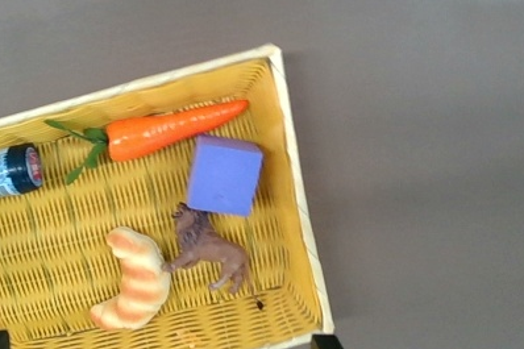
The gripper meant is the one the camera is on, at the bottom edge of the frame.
**how much distance between gripper fingers and the yellow basket near (21, 264)
Tell me briefly.**
43.5 cm from the fingertips.

**Tell me which way, left or right, the TCP should go for the croissant near (145, 286). Tell me briefly.**
I'd say left.

**I need the approach-axis distance from the fingertips to the croissant near (145, 286). Tell me briefly.**
About 34.8 cm.

